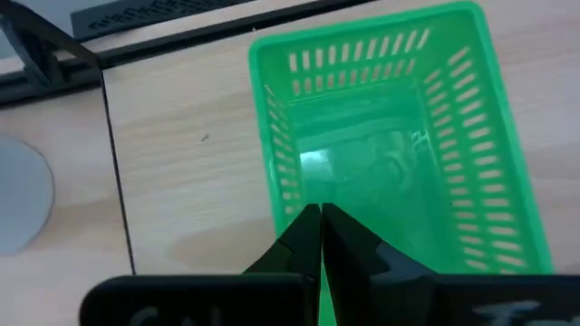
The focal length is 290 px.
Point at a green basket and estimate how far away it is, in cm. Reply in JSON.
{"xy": [398, 155], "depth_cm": 19.2}
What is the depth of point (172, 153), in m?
0.201
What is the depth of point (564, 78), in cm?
19.1
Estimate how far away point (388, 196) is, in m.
0.189
